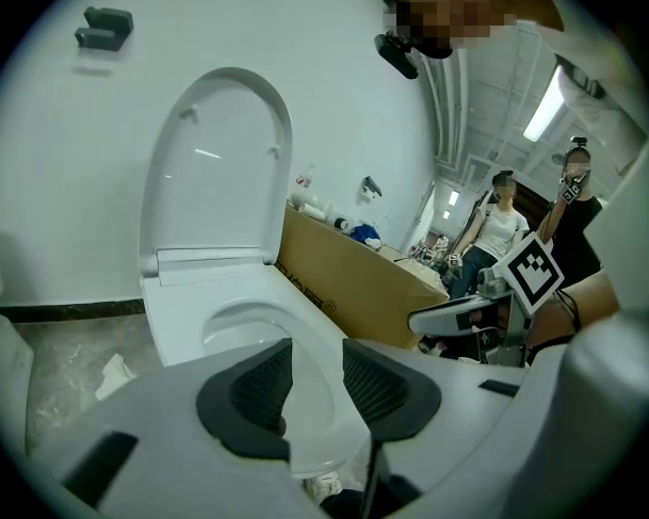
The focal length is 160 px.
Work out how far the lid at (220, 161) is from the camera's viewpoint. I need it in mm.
319 mm.
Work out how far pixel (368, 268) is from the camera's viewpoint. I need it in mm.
388 mm.
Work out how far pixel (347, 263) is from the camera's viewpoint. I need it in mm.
418 mm.
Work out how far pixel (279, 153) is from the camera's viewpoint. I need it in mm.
441 mm.
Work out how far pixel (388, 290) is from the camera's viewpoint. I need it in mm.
357 mm.
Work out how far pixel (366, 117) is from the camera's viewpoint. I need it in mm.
877 mm.
